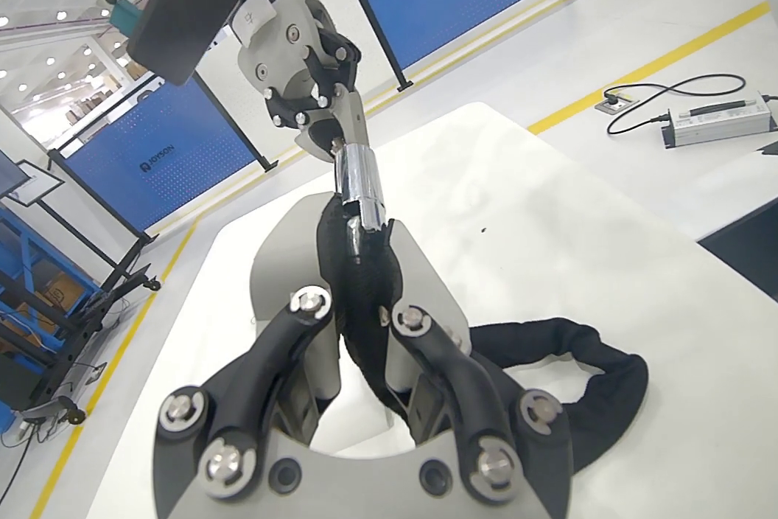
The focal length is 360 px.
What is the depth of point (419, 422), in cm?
8.6
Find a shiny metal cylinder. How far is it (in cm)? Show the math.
Position in the image: (359, 186)
Edge pixels: (338, 192), (380, 183)
Size in the image = sqrt((380 - 338)^2 + (192 - 183)^2) = 43 px
Real size: about 1.6 cm
Depth = focal length * real size / size in the image = 360 * 1.6 / 43 = 13.4 cm
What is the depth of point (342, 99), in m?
0.248
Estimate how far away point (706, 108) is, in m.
1.023
